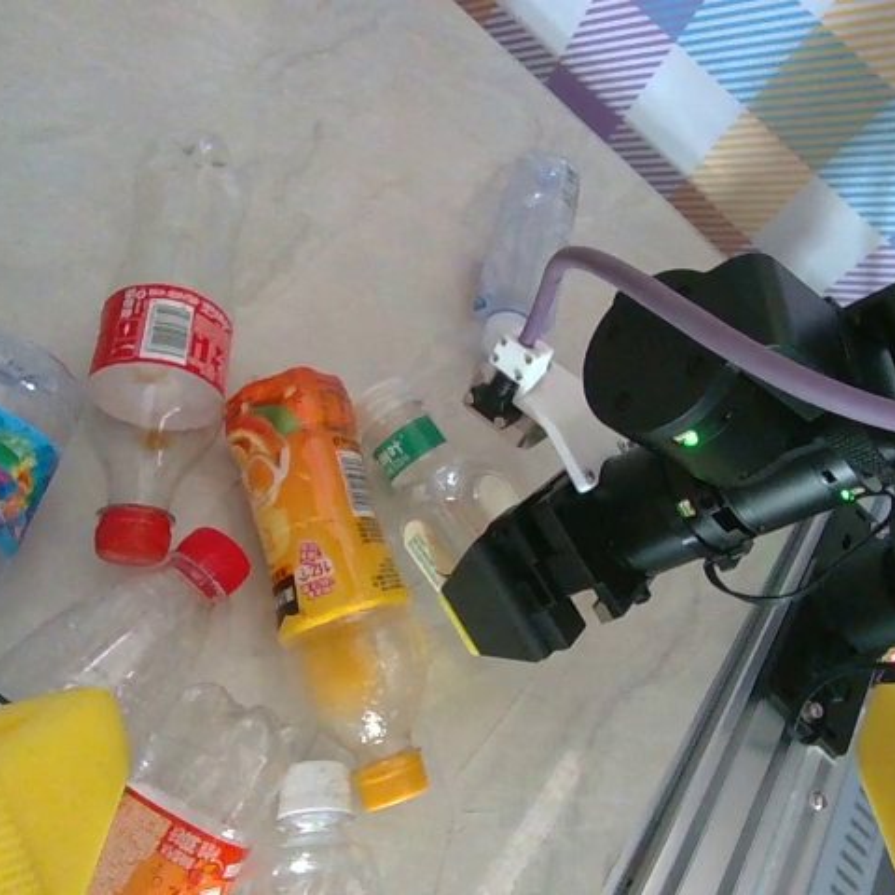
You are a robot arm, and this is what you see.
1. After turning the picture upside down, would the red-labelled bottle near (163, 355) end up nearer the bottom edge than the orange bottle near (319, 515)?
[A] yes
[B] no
[A] yes
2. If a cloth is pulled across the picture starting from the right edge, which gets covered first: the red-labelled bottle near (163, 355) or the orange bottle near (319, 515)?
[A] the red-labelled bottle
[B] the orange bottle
[B] the orange bottle
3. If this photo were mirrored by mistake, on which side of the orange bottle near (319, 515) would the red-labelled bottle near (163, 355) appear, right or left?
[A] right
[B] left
[A] right
